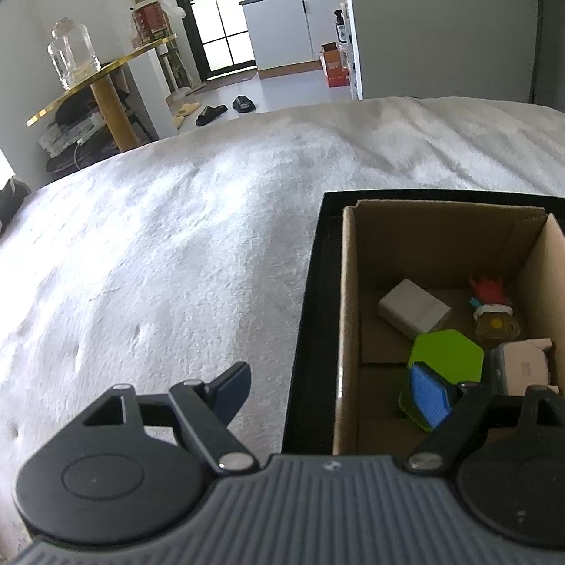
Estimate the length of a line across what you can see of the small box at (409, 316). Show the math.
Real size ≈ 3.8 cm
Edge pixels: (399, 331), (427, 291)
Size in pixels = √((427 - 399)² + (331 - 291)²) = 49 px
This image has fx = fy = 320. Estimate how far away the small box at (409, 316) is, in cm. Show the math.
Distance from the camera = focal length × real size / size in pixels = 320 × 3.8 / 49 = 24.8 cm
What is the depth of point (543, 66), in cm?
105.7
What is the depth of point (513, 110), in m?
0.500
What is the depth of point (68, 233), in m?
0.478
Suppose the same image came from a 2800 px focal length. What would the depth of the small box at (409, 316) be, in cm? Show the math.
Distance from the camera = focal length × real size / size in pixels = 2800 × 3.8 / 49 = 217.1 cm
